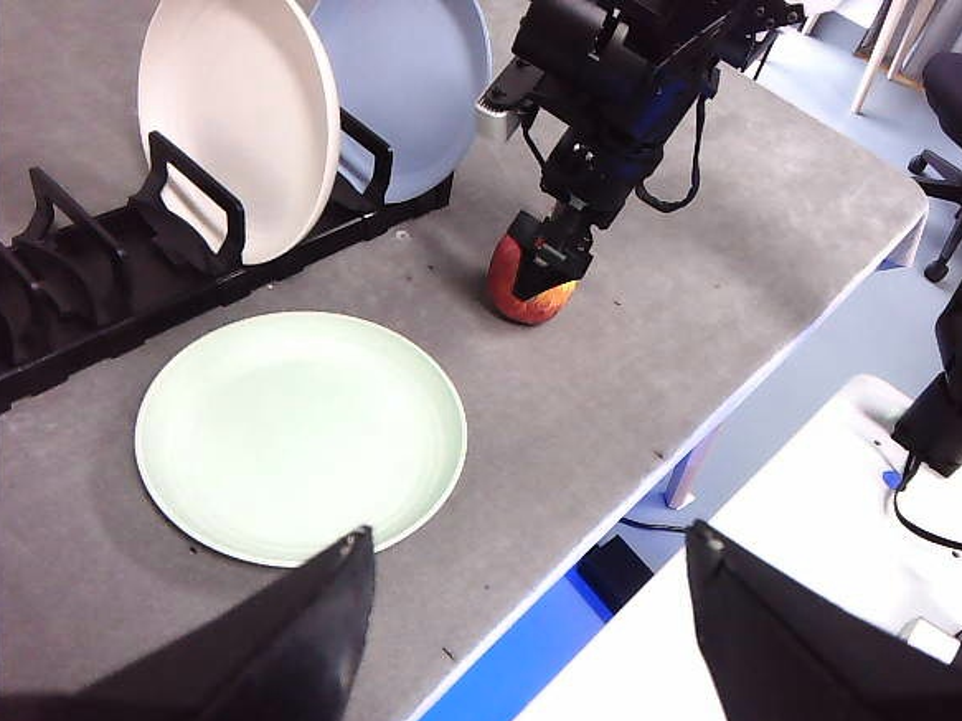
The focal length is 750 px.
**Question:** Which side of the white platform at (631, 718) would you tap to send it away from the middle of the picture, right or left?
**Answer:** left

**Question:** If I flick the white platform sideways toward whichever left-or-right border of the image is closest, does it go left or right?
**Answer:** right

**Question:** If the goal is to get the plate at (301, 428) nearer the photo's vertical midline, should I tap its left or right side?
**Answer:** left

